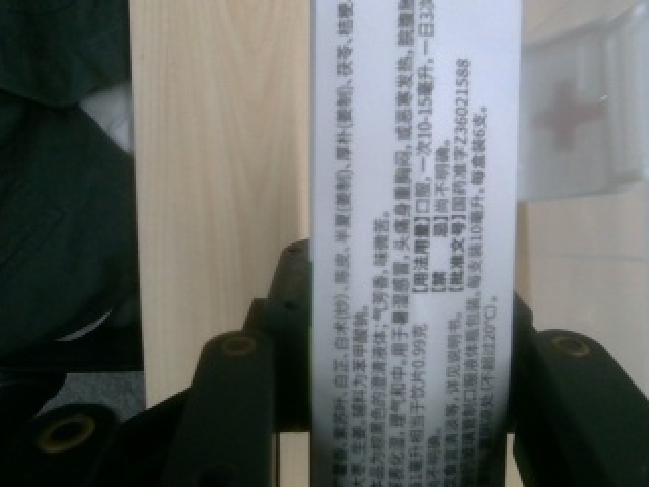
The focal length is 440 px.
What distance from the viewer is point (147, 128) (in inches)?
9.06

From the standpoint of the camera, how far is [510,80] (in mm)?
63

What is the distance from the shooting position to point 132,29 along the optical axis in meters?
0.227

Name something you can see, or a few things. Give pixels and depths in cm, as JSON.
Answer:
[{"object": "white printed medicine carton", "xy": [414, 203], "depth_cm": 6.4}]

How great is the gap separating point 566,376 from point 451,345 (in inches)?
0.68

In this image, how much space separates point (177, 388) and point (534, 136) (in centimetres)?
24.6

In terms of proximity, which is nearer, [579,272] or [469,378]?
[469,378]

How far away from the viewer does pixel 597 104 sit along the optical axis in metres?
0.257

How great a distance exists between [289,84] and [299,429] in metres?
0.200

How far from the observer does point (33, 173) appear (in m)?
0.285

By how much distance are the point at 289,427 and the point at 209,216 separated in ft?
0.577

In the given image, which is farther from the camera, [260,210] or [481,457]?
[260,210]

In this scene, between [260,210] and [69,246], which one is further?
[69,246]

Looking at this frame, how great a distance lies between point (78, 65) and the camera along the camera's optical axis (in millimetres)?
281

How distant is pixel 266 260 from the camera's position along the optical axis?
0.241 meters

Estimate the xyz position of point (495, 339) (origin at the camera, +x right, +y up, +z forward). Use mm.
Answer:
(27, -15, 68)

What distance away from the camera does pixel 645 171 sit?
0.263 metres

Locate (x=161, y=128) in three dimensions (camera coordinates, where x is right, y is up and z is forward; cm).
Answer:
(-8.5, 6.0, 23.1)
